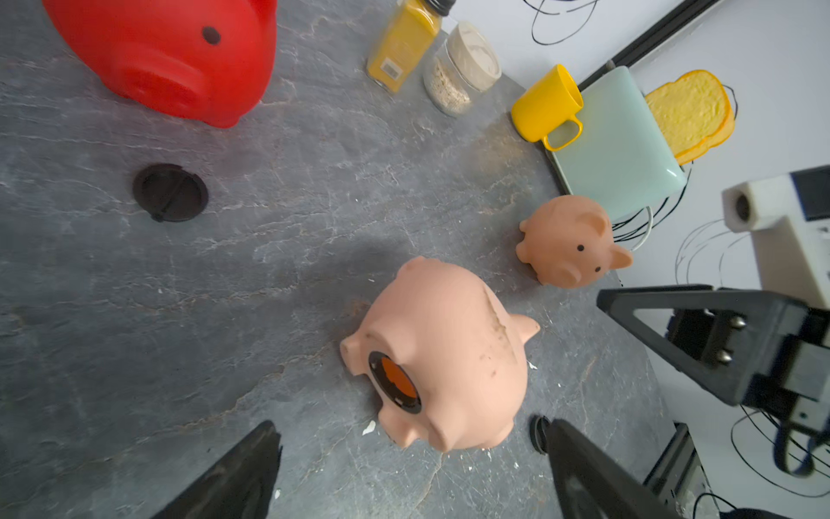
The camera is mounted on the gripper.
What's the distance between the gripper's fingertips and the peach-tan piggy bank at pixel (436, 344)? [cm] 6.2
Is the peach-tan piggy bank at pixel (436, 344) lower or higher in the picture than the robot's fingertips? higher
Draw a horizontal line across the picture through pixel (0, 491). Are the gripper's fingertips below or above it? above
